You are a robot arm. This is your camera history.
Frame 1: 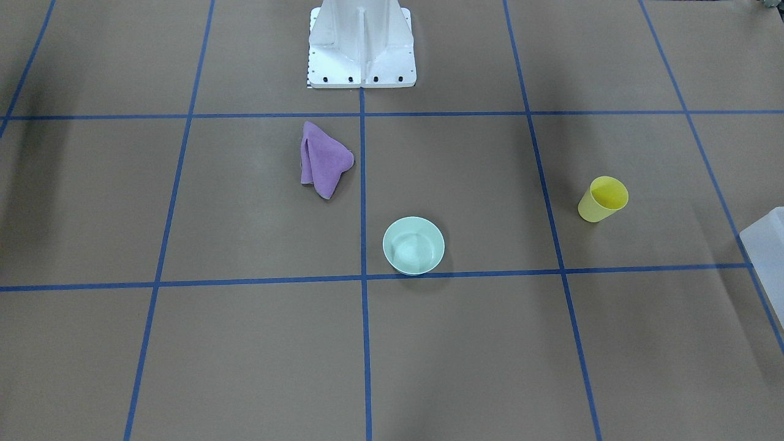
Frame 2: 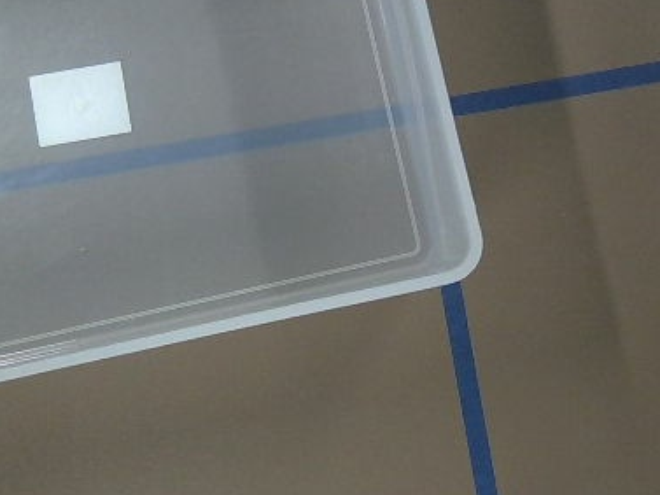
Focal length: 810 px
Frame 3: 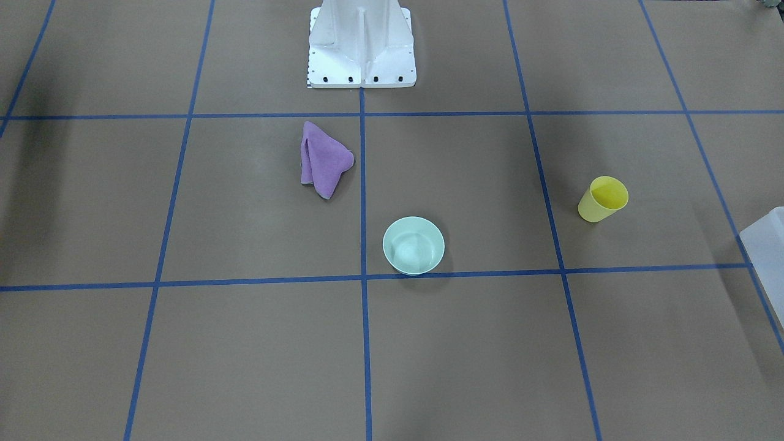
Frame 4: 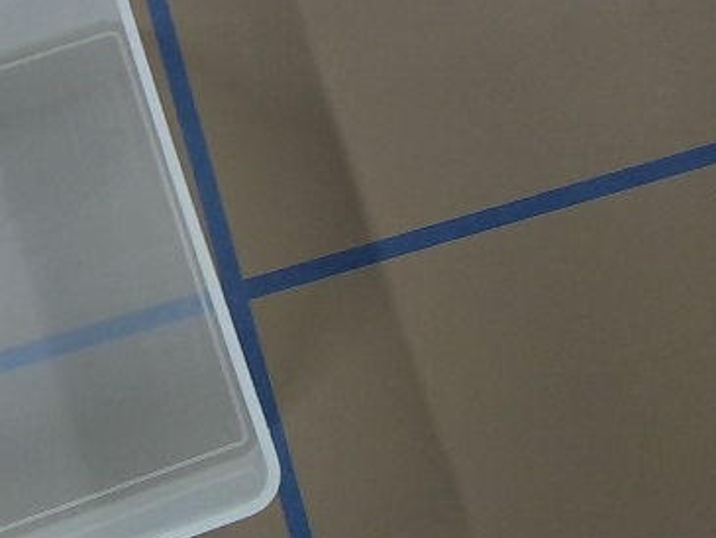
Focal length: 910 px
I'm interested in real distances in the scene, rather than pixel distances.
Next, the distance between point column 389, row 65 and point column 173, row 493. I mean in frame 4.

8.7 inches

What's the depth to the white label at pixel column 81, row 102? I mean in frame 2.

15.7 inches

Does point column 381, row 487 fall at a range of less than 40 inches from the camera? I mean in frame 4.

yes

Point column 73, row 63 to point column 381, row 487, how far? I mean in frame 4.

9.8 inches

